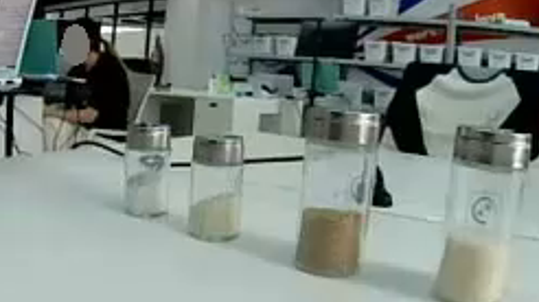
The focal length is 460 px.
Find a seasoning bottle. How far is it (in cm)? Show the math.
Pixel: (338, 163)
Edge pixels: (329, 274), (343, 110)
Span in pixels = √((343 - 329)² + (274 - 110)²) = 165 px
Physical span ≈ 11.9 cm
Distance = focal length × physical span / span in pixels = 460 × 11.9 / 165 = 33.2 cm
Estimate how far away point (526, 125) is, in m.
1.018
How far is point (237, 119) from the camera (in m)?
3.649
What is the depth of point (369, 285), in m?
0.323
